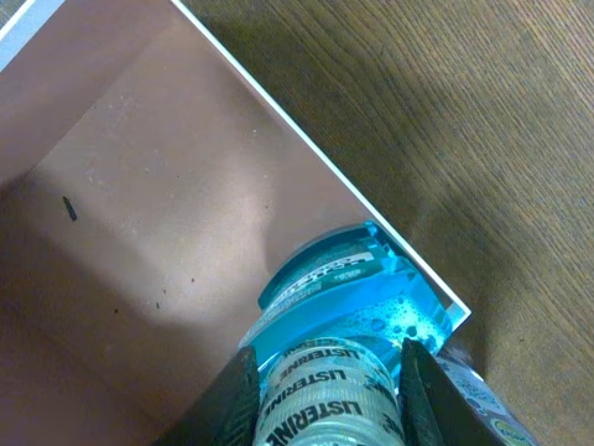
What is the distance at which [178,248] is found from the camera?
0.242 meters

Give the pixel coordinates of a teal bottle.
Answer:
(334, 304)

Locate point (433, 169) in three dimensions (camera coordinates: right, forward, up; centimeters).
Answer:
(8.3, 24.1, 3.3)

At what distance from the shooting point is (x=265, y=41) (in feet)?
0.734

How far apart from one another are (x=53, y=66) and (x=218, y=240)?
11.9cm

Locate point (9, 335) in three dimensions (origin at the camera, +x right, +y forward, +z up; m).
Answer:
(-0.163, 0.232, -0.064)

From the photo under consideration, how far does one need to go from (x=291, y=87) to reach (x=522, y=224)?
168 mm

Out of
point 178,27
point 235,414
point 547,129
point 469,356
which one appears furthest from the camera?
point 469,356

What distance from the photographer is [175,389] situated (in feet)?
0.844

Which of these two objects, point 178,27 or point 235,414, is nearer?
point 235,414

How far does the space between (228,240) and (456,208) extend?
0.141 metres

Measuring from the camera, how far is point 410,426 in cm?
7.8

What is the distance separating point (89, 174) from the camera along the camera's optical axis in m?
0.232

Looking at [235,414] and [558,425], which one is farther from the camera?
[558,425]

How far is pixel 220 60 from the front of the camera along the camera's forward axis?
22.4cm

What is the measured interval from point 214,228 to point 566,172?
221 mm

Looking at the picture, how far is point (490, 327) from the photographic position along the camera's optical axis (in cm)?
26.1

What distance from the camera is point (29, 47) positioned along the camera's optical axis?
0.144 metres
